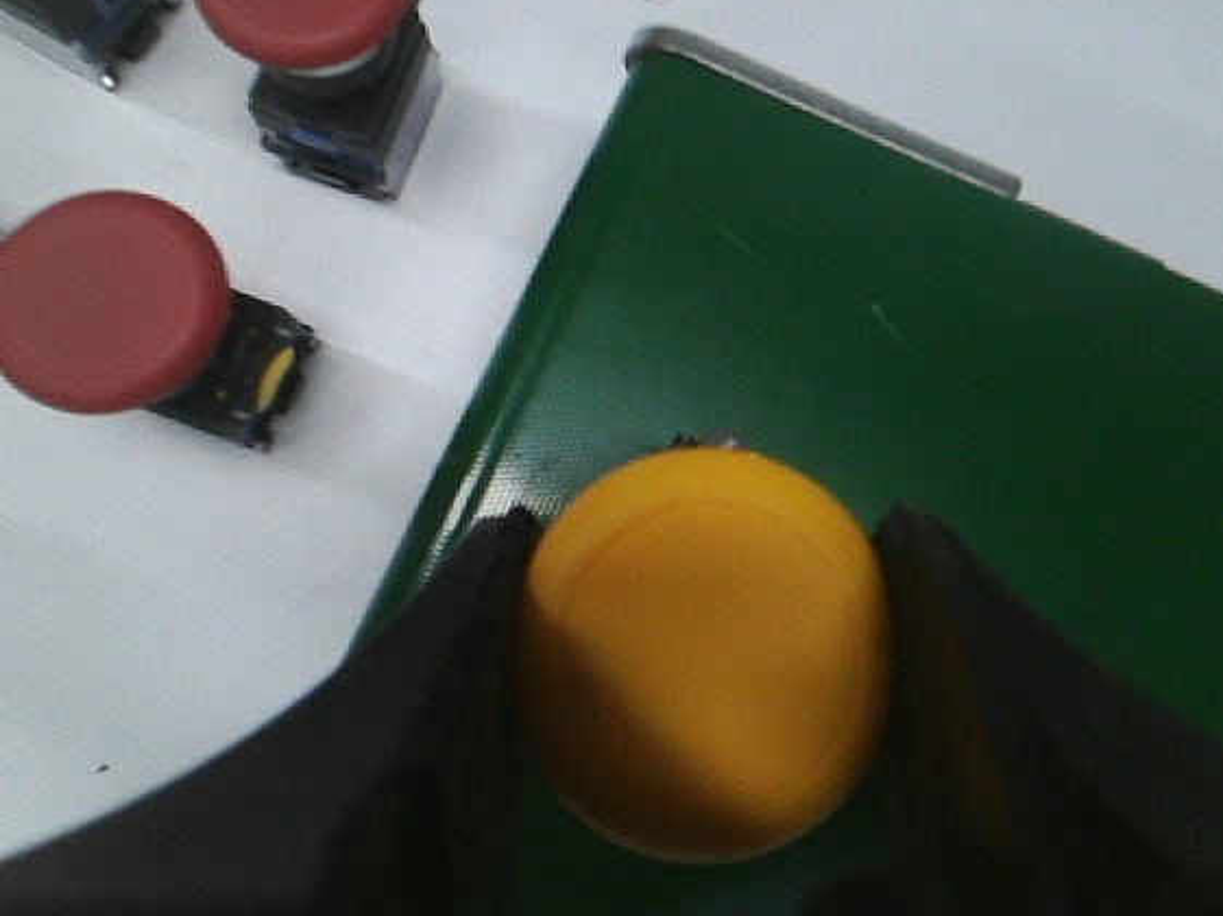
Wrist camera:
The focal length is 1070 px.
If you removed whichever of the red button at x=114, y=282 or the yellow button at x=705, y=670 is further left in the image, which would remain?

the yellow button

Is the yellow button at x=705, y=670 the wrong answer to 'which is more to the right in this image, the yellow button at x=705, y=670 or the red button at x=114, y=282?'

no

